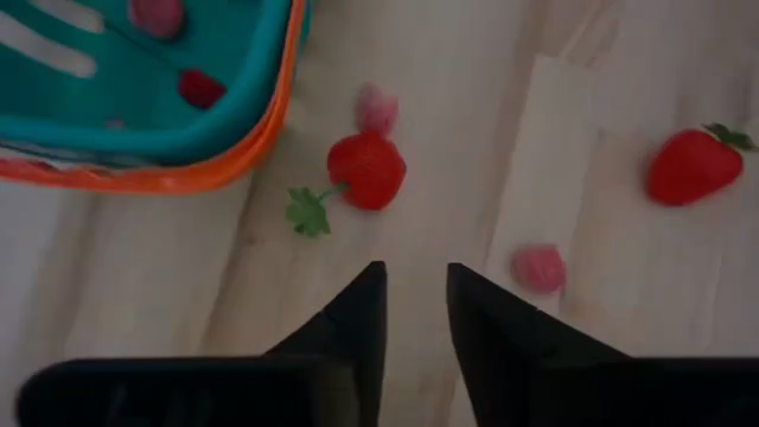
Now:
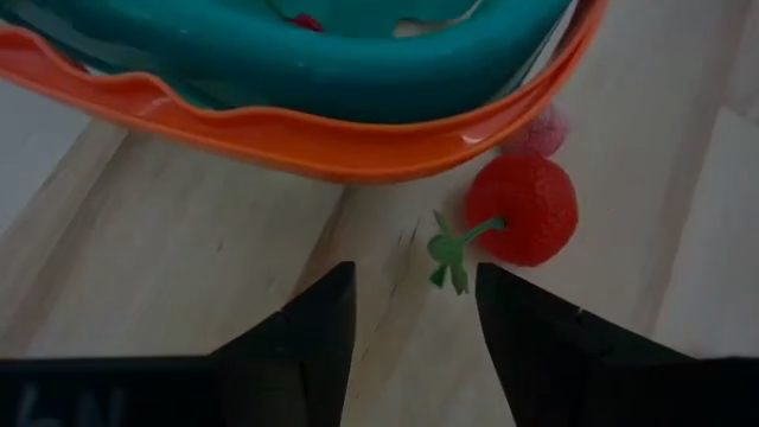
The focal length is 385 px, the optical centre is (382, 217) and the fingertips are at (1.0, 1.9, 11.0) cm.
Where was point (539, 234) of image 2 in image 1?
[373, 188]
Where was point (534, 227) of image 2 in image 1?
[368, 184]
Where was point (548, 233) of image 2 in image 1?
[379, 186]
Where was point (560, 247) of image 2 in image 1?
[395, 192]
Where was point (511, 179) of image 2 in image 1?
[347, 155]
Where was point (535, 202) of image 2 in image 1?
[364, 168]
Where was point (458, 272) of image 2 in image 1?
[322, 222]
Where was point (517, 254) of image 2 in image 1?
[365, 203]
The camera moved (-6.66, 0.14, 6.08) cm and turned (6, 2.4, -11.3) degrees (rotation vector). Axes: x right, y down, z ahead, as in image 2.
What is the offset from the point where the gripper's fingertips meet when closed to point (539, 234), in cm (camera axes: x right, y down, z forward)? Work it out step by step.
In image 1: (373, 188)
Lens distortion: small
Without the rotation = (373, 188) rotated by (-6, -2.4, 11.3) degrees = (359, 225)
Parallax in x = 359 − 539 = -180 px
Pixels from centre = 359 − 382 = -23 px
Depth = (focal length × move right − pixels from centre × move ahead) ÷ parallax = (385 × (-6.66) − (-23) × 6.08) ÷ (-180) = (-2564.1 − (-139.84)) ÷ (-180) = -2424.26 ÷ (-180) = 13.5 cm
Right of the camera = (x − centre x) × depth ÷ focal length = (539 − 382) × 13.5 ÷ 385 = 5.5 cm
Down from the camera = (y − centre y) × depth ÷ focal length = (234 − 217) × 13.5 ÷ 385 = 0.6 cm
Offset = (right, down, depth) − fingertips = (5.5, 0.6, 13.5) − (1.0, 1.9, 11.0) = (4.5, -1.3, 2.5) cm
If I closed now, would that point be between the fingertips? no
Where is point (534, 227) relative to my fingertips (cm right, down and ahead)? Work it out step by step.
In image 1: (368, 184)
Lens distortion: small
Without the rotation = (368, 184) rotated by (-6, -2.4, 11.3) degrees = (355, 220)
Parallax in x = 355 − 534 = -179 px
Pixels from centre = 355 − 382 = -27 px
Depth = (focal length × move right − pixels from centre × move ahead) ÷ parallax = (385 × (-6.66) − (-27) × 6.08) ÷ (-179) = (-2564.1 − (-164.16)) ÷ (-179) = -2399.94 ÷ (-179) = 13.4 cm
Right of the camera = (x − centre x) × depth ÷ focal length = (534 − 382) × 13.4 ÷ 385 = 5.3 cm
Down from the camera = (y − centre y) × depth ÷ focal length = (227 − 217) × 13.4 ÷ 385 = 0.3 cm
Offset = (right, down, depth) − fingertips = (5.3, 0.3, 13.4) − (1.0, 1.9, 11.0) = (4.3, -1.6, 2.4) cm
If I closed now, would that point be between the fingertips? no
